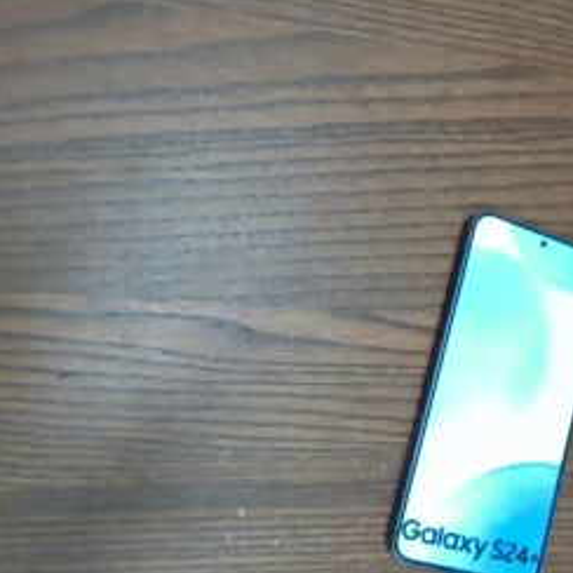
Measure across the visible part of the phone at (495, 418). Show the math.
Actual size ≈ 15.6 cm
Endpoints: (461, 571), (538, 230)
Size in the image = √((538 − 461)² + (571 − 230)²) = 350 px
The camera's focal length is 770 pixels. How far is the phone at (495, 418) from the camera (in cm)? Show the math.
Depth = focal length × actual size ÷ size in the image = 770 × 15.6 ÷ 350 = 34.3 cm
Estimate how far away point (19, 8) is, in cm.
28.9
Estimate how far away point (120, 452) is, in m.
0.296
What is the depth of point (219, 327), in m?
0.310
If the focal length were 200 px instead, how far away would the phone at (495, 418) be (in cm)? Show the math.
Depth = focal length × actual size ÷ size in the image = 200 × 15.6 ÷ 350 = 8.9 cm
